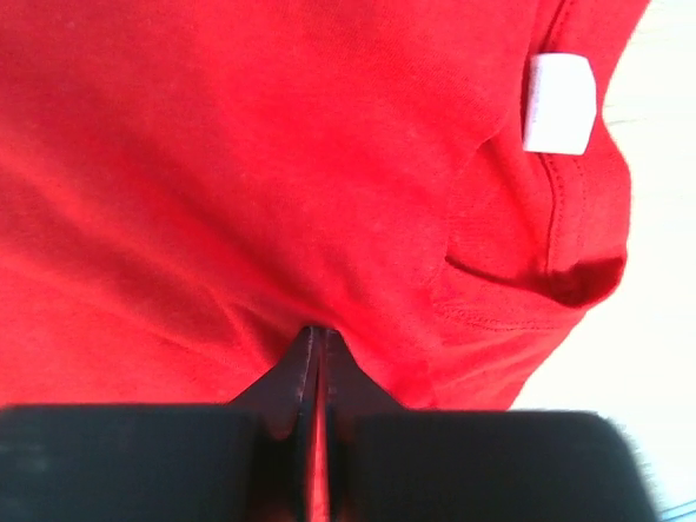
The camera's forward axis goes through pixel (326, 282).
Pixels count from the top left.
**Using a camera-centered coordinate system with x right, y up, z backward, where is the white label, in inches?**
2.6, 1.9, -5.0

